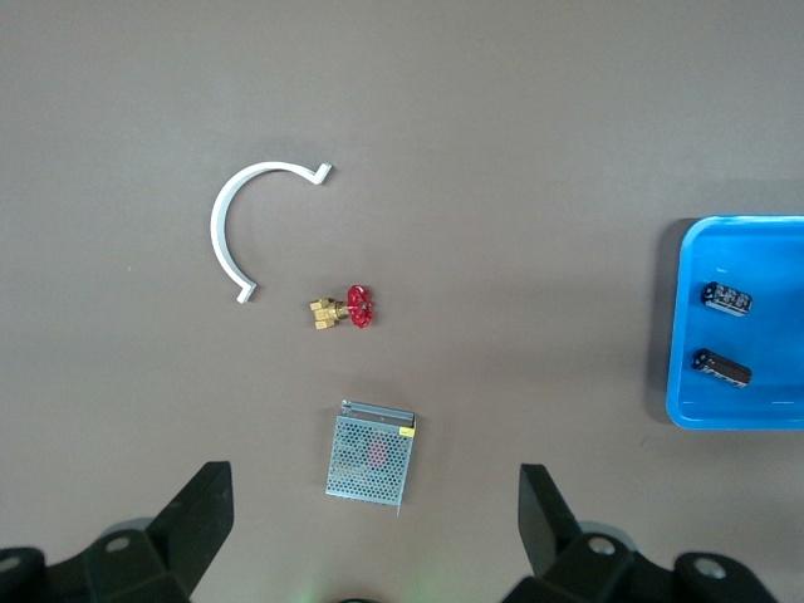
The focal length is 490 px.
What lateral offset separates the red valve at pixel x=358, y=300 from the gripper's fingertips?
Maybe 1.8 in left.
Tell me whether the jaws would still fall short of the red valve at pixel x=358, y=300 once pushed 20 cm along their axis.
yes
